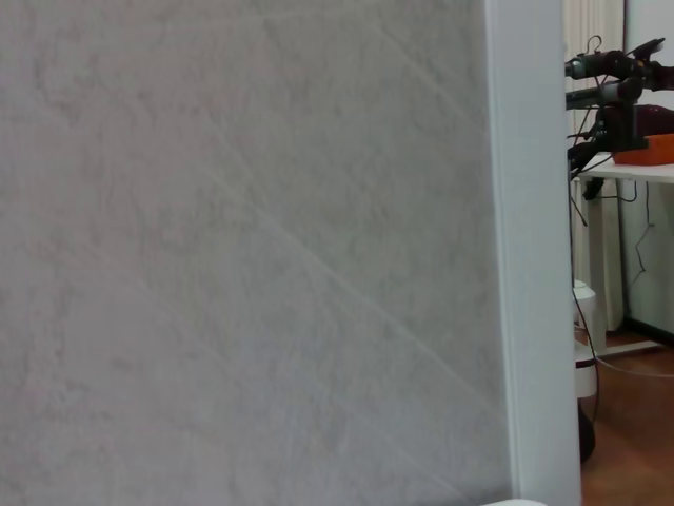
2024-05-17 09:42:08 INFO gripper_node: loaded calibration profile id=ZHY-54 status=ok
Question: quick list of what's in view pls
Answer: grey marbled panel, white edge strip, black jointed equipment, white table, orange item, cables, brown floor

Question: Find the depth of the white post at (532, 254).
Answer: Around 506 mm.

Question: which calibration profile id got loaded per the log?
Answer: ZHY-54

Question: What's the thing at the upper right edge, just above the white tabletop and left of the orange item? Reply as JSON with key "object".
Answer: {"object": "black robot arm or jointed mechanical equipment with cables"}

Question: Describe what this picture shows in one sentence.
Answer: A grey marbled panel with pale lines and a white edge fills most of the view, with a white table, black jointed equipment and loose cables visible past it on the right.

